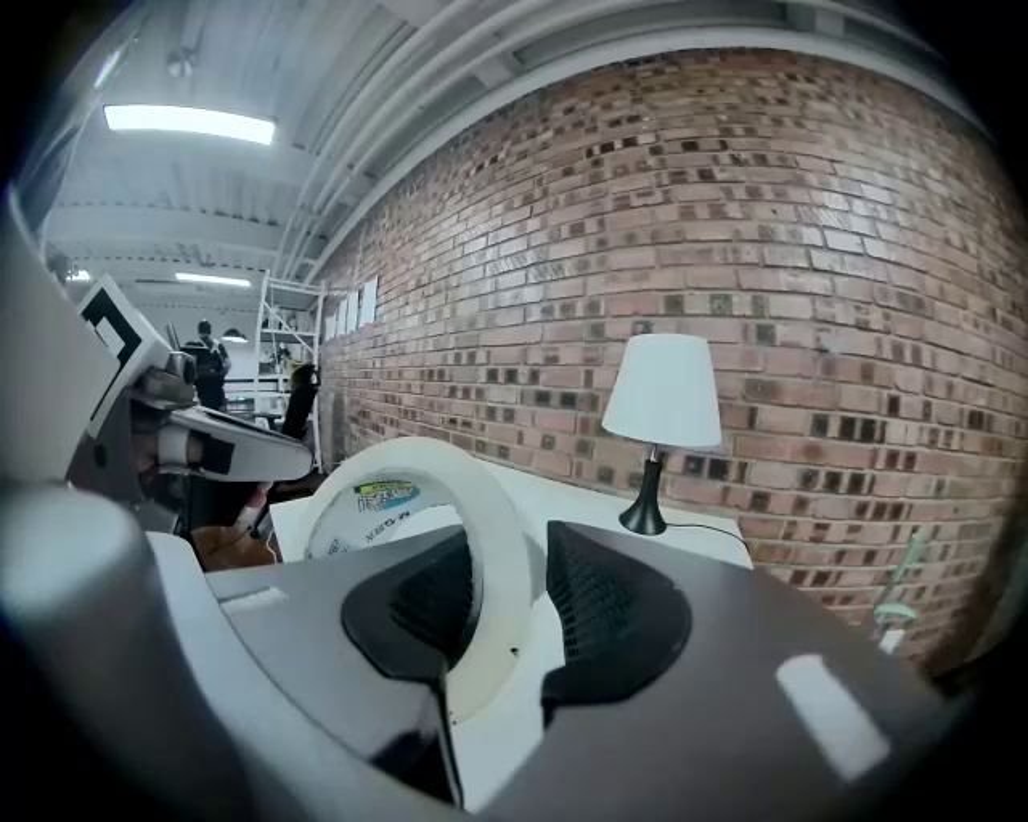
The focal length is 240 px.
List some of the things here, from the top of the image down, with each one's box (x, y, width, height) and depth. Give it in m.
1. white paper sheet: [360, 278, 17, 50]; 1.285 m
2. white table lamp: [602, 334, 119, 201]; 0.331 m

